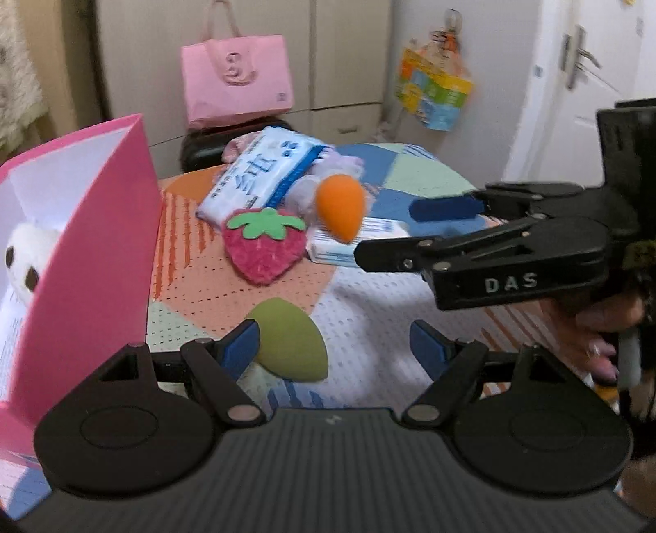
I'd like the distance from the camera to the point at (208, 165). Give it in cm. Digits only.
77.3
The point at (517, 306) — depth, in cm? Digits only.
21.7
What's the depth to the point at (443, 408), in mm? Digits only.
59
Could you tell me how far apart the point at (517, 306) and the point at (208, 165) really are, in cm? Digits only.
79.7
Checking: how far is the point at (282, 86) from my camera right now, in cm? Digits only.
80.1
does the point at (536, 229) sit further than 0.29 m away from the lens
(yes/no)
no
